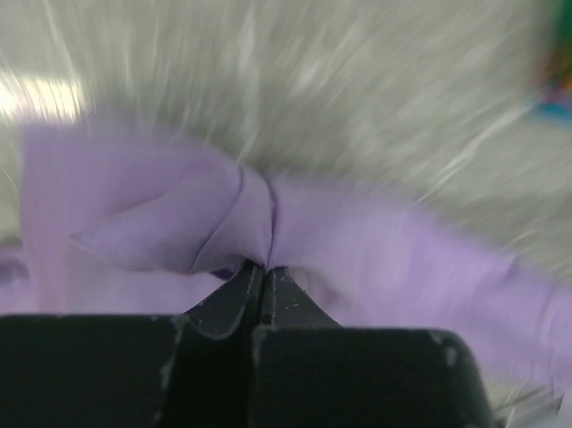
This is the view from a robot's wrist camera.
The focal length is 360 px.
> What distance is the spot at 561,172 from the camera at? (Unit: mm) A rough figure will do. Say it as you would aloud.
five hundred twenty-five millimetres
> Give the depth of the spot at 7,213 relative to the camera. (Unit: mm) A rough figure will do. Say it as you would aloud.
two hundred forty-one millimetres
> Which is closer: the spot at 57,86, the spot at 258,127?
the spot at 57,86
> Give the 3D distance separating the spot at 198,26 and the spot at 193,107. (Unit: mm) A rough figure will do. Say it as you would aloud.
fifty-nine millimetres
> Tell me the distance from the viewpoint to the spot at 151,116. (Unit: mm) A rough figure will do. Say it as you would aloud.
two hundred sixty-seven millimetres
